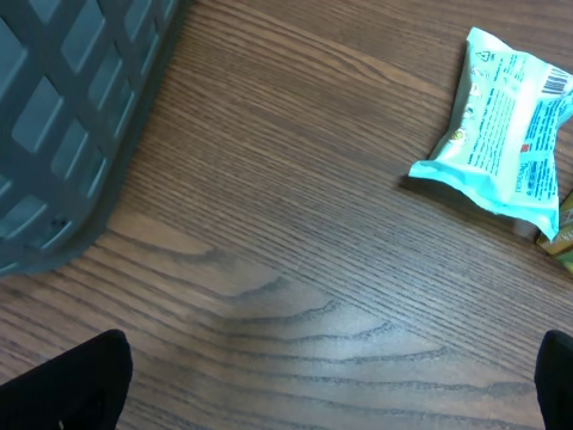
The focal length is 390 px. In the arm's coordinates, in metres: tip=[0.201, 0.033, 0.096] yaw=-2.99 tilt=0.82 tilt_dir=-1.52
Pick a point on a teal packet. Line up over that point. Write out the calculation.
Teal packet: at (521, 96)
Where the gripper would land: (300, 357)
Gap right in the picture ≈ 0.126 m
Gap up in the picture ≈ 0.151 m
Picture right, in the arm's axes = (cos(yaw), sin(yaw)) = (cos(-2.99), sin(-2.99)) = (-0.989, -0.151)
Picture up, in the arm's axes = (-sin(yaw), cos(yaw)) = (0.151, -0.989)
Move = gap right · picture right + gap up · picture up = 0.126 · (-0.989, -0.151) + 0.151 · (0.151, -0.989) = (-0.102, -0.168) m
Goal = tip + move = (0.201, 0.033) + (-0.102, -0.168) = (0.099, -0.135) m
Distance to move = √((-0.102)² + (-0.168)²) = 0.197 m
Lined up already (within 0.02 m)? 0.197 ≥ 0.02, so no
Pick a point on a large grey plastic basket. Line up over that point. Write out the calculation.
Large grey plastic basket: at (56, 61)
Where the gripper would land: (300, 357)
Gap right in the picture ≈ -0.086 m
Gap up in the picture ≈ 0.086 m
Picture right, in the arm's axes = (cos(yaw), sin(yaw)) = (cos(-2.99), sin(-2.99)) = (-0.989, -0.151)
Picture up, in the arm's axes = (-sin(yaw), cos(yaw)) = (0.151, -0.989)
Move = gap right · picture right + gap up · picture up = -0.086 · (-0.989, -0.151) + 0.086 · (0.151, -0.989) = (0.098, -0.072) m
Goal = tip + move = (0.201, 0.033) + (0.098, -0.072) = (0.299, -0.039) m
Distance to move = √(0.098² + (-0.072)²) = 0.122 m
Lined up already (within 0.02 m)? 0.122 ≥ 0.02, so no
